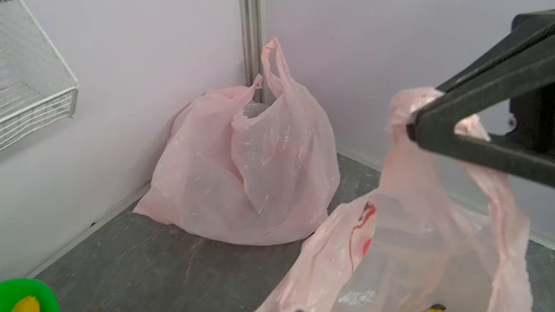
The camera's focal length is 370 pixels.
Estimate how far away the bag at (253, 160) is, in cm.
64.5
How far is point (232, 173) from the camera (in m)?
0.614
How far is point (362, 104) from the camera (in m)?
0.740
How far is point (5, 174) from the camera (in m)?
0.511
